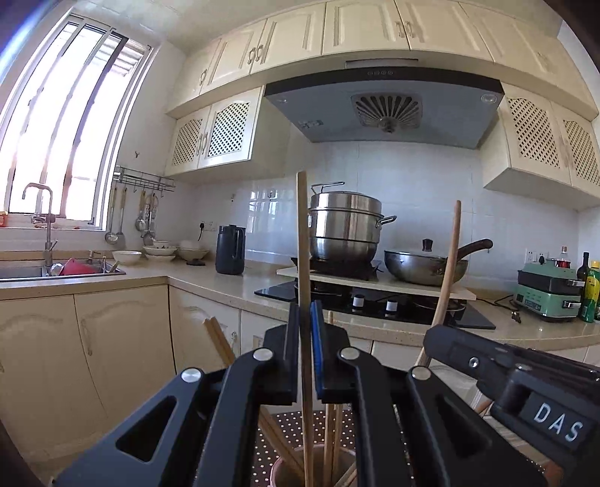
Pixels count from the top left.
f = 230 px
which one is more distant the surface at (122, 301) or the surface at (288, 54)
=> surface at (288, 54)
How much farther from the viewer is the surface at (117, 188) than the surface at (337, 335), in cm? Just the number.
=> 90.7
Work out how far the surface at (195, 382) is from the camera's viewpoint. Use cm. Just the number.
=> 6.1
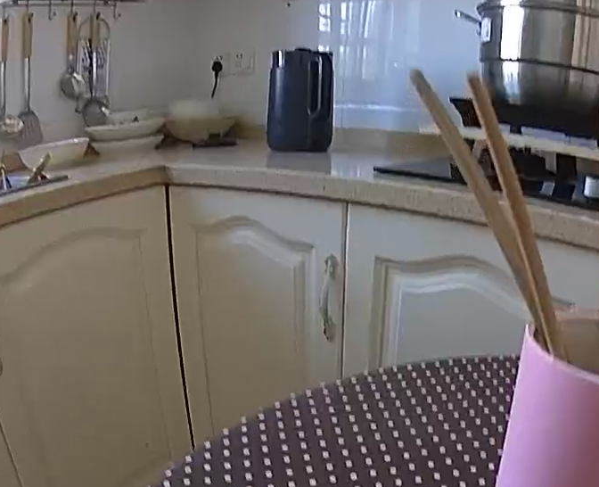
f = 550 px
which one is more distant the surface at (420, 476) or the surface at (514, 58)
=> surface at (514, 58)
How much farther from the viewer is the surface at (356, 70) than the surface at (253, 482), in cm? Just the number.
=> 115.2
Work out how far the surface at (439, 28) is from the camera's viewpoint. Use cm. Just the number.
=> 127.3
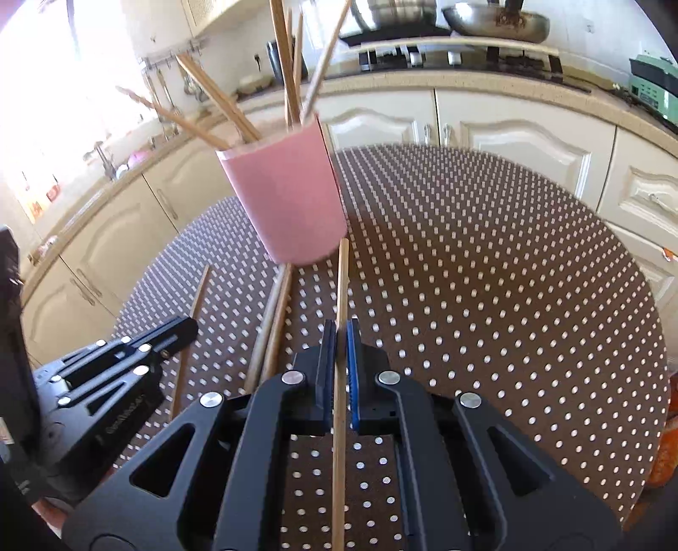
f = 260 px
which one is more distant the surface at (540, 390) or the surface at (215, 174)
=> surface at (215, 174)
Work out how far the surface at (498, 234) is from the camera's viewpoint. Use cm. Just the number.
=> 19.5
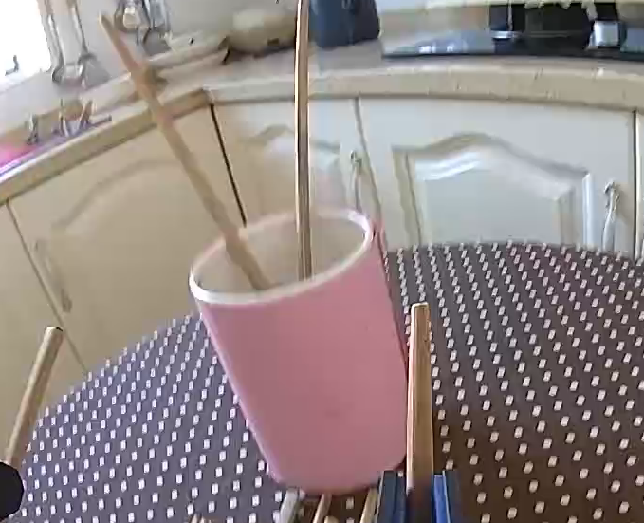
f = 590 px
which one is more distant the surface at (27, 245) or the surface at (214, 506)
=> surface at (27, 245)
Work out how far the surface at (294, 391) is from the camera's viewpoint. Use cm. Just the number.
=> 23.8
